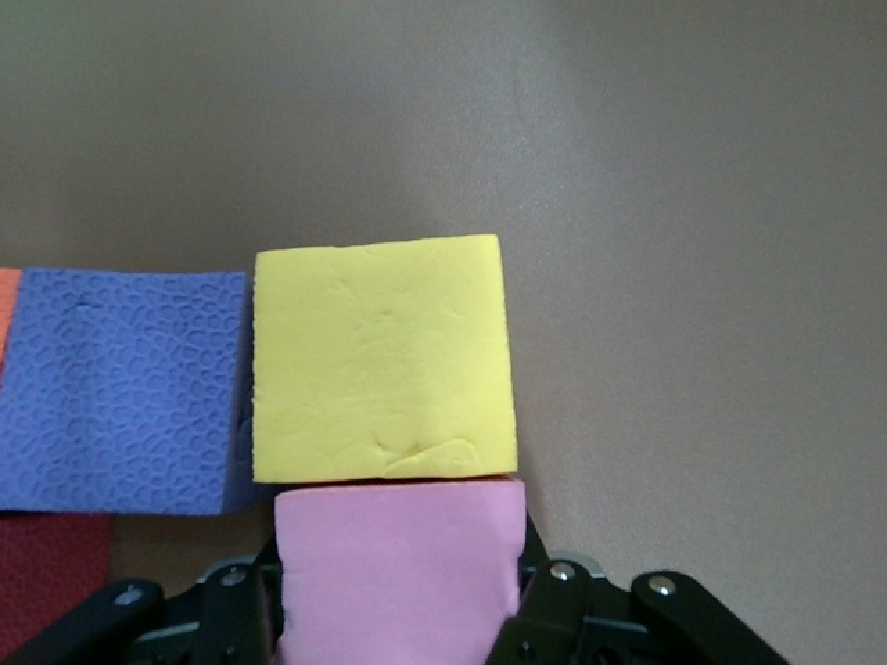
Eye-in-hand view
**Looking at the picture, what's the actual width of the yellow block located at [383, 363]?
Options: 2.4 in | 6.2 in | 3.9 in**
2.4 in

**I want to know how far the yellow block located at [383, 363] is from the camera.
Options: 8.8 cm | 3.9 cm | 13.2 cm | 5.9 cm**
13.2 cm

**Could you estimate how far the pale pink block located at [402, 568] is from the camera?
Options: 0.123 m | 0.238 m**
0.123 m

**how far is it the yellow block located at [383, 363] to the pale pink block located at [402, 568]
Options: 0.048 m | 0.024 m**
0.048 m

